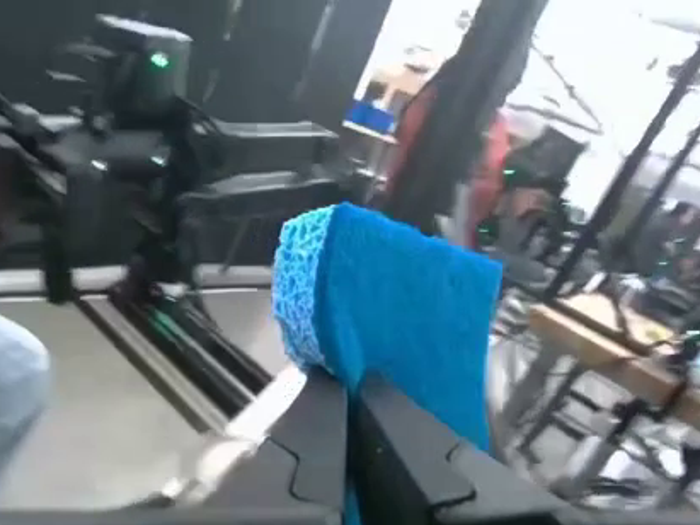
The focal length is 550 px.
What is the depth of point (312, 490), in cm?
6.1
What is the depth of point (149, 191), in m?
0.515
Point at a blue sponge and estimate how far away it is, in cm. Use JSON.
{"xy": [384, 295], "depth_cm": 10.4}
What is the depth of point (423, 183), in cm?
35.8
